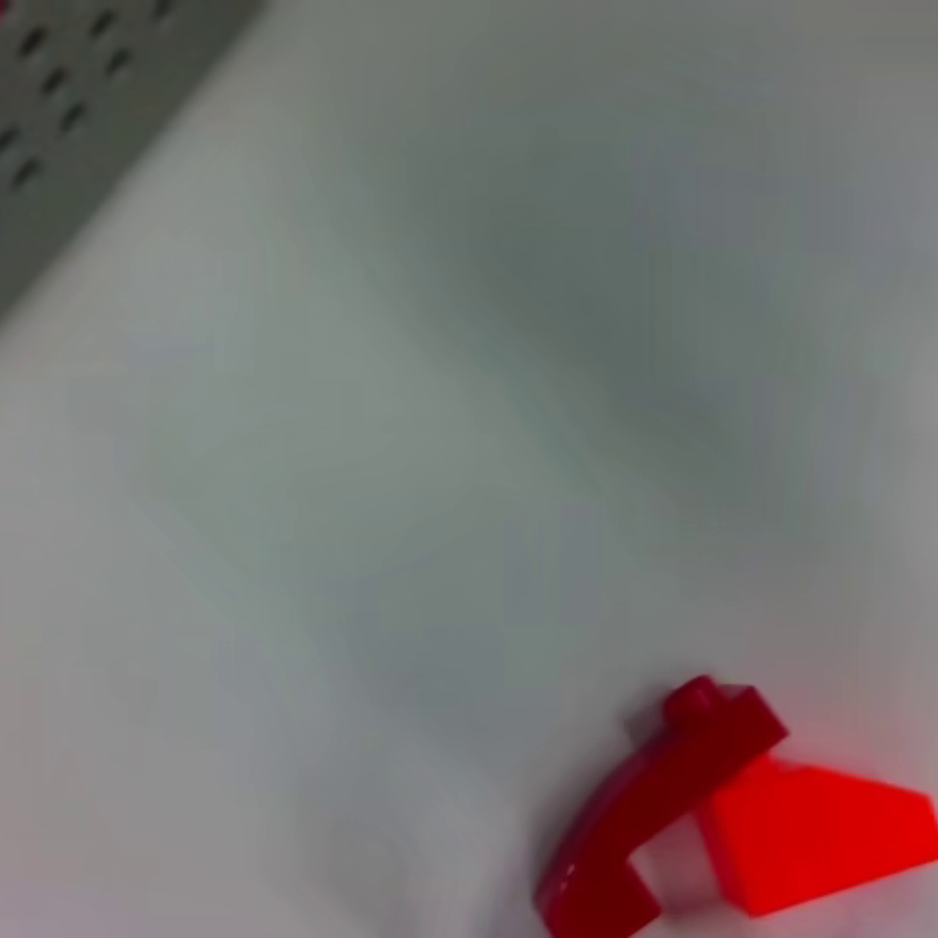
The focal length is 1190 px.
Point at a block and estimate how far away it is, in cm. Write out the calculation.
Pixel: (741, 821)
Endpoints: (709, 853), (908, 789)
Size in the image = sqrt((908 - 709)^2 + (853 - 789)^2) = 209 px
Actual size: about 3.4 cm
Depth = focal length * actual size / size in the image = 1190 * 3.4 / 209 = 19.4 cm
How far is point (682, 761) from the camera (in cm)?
18.3
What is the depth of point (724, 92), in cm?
20.8
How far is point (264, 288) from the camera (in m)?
0.203
